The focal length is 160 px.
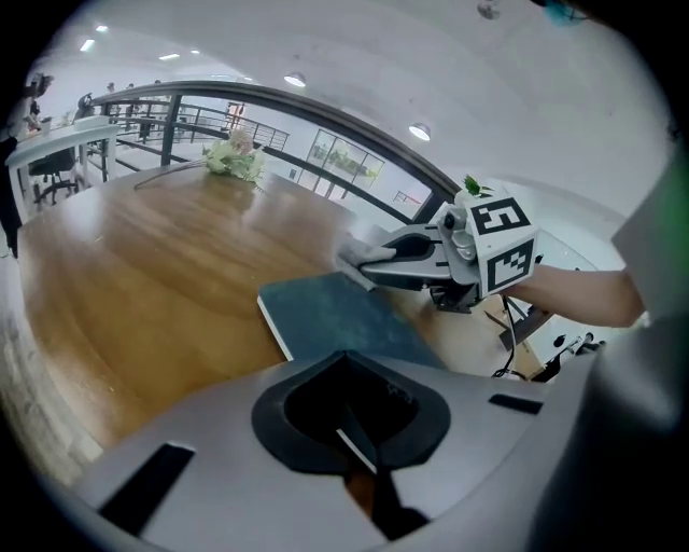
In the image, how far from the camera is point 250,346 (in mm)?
103

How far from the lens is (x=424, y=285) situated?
6.84 inches

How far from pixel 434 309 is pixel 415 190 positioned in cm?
53.6

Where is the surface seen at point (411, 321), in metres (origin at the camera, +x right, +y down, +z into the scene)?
(0.095, 0.067, 0.214)

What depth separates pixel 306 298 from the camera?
0.139m

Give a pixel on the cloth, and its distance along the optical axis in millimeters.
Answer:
(361, 256), 184 millimeters

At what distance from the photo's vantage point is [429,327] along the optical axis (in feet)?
0.741

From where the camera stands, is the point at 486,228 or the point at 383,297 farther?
the point at 383,297

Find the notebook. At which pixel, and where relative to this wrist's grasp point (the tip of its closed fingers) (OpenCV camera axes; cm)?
(334, 319), offset (-1.6, -1.4, 2.6)

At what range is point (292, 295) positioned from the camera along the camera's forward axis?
0.435 ft

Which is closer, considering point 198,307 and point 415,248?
point 198,307

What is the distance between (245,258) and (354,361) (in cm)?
15.0

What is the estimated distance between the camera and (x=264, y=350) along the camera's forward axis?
0.347 feet

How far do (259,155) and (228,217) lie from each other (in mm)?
250

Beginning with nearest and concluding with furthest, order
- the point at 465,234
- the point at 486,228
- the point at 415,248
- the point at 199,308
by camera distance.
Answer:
the point at 199,308 → the point at 486,228 → the point at 465,234 → the point at 415,248

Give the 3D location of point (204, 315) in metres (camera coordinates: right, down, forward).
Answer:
(-0.106, 0.032, 0.100)

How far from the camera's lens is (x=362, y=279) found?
19.5cm

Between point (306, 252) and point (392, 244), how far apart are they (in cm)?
11.6

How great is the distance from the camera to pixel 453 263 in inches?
5.92
